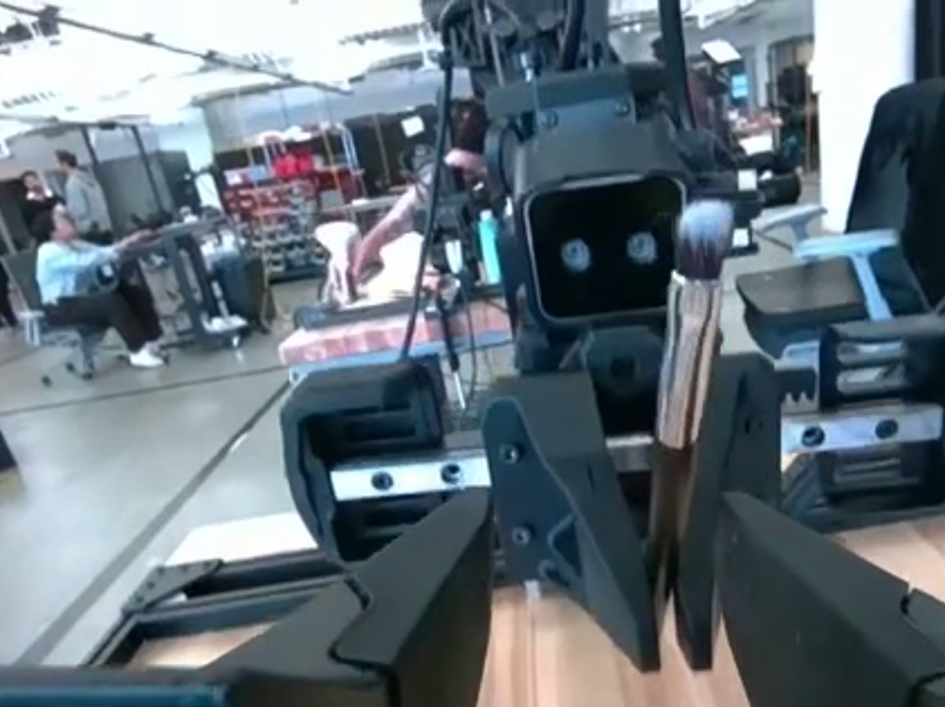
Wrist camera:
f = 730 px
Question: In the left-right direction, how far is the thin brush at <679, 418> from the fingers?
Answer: Seen from the wrist camera, the thin brush at <679, 418> is offset from the fingertips by 16mm right.

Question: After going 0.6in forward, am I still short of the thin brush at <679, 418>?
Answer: Yep.

